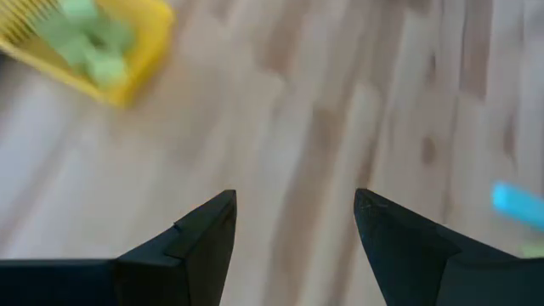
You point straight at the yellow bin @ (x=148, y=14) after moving 144 millimeters to the left and 98 millimeters up.
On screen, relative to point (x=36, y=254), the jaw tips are higher.
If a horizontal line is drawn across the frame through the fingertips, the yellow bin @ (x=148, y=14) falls above it.
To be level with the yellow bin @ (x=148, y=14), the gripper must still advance 225 millimeters.
